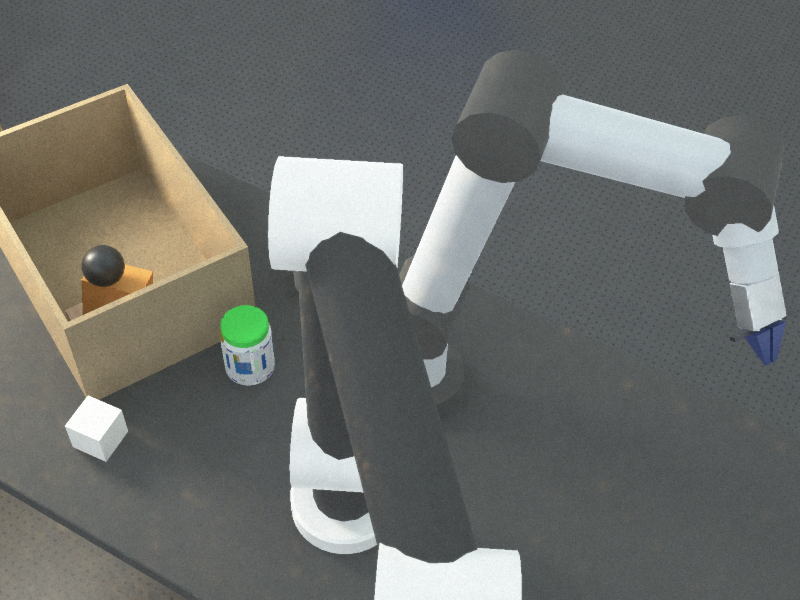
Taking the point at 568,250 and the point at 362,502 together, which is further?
the point at 568,250

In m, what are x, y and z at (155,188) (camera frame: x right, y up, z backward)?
(-0.387, 0.176, -1.832)

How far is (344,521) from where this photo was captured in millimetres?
1442

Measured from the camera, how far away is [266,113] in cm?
293.1

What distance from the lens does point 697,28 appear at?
10.420ft

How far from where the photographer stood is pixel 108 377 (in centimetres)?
156.6

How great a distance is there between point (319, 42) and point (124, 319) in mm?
1763

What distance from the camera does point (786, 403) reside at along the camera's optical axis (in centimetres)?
241.7

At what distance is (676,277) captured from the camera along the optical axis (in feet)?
8.607

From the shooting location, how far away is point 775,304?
1313 millimetres

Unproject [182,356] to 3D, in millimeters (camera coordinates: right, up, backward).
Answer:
(-305, -79, -1627)

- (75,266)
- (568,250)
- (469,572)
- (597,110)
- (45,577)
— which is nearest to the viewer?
(469,572)

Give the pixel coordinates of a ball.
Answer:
[103, 266]

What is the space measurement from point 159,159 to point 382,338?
2.756 feet

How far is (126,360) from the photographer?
1562 mm

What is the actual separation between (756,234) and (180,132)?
6.242ft

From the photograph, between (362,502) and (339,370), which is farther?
(362,502)

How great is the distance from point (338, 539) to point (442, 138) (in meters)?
1.629
